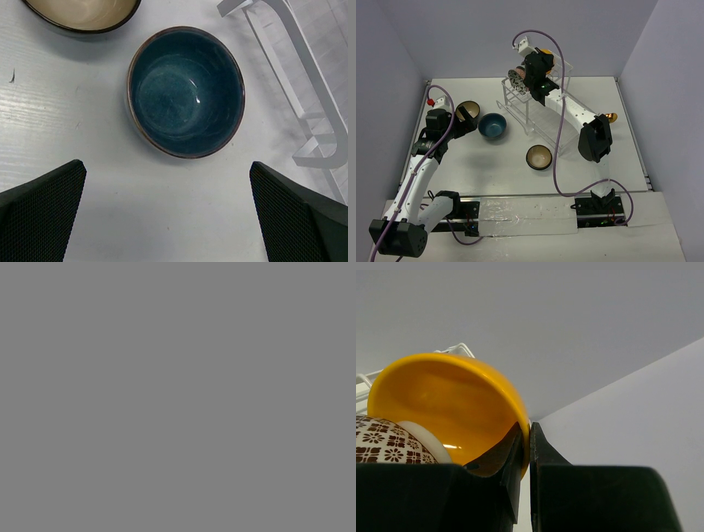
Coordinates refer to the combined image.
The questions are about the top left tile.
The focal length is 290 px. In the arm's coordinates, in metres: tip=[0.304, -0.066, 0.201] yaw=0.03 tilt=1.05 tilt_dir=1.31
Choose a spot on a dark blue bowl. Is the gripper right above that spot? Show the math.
Dark blue bowl: at (185, 91)
Where the gripper would land: (96, 162)
Error right in the picture: about 0.107 m
Error up in the picture: about 0.089 m
Picture right, in the arm's axes = (cos(yaw), sin(yaw)) = (cos(0.03), sin(0.03)) = (1.000, 0.030)
Picture up, in the arm's axes = (-sin(yaw), cos(yaw)) = (-0.030, 1.000)
Move = error right * picture right + error up * picture up = 0.107 * (1.000, 0.030) + 0.089 * (-0.030, 1.000) = (0.104, 0.092) m
Goal = tip + move = (0.304, -0.066) + (0.104, 0.092) = (0.408, 0.026) m
Distance to move = sqrt(0.104^2 + 0.092^2) = 0.139 m
Lined up (within 0.02 m)? 0.139 >= 0.02, so no
